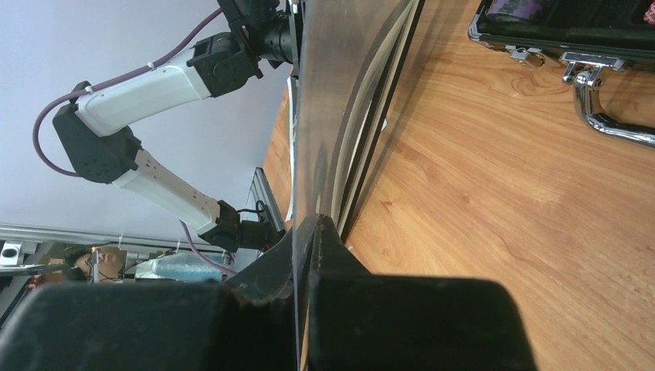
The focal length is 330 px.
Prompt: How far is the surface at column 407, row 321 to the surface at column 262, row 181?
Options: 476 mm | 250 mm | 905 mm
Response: 905 mm

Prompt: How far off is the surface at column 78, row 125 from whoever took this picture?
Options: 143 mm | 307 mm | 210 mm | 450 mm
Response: 450 mm

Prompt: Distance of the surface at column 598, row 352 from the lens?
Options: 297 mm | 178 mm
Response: 178 mm

